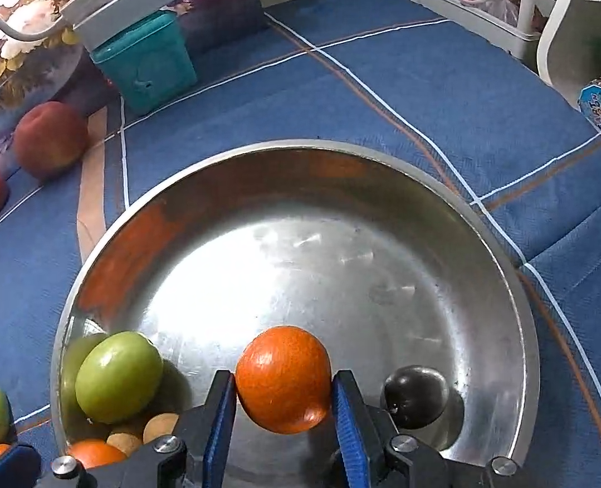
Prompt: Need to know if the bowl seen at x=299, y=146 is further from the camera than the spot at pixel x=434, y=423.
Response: Yes.

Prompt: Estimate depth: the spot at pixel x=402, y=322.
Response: 15.8cm.

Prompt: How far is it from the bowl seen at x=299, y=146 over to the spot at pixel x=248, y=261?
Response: 6.9cm.

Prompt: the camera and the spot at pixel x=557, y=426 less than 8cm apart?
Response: No.

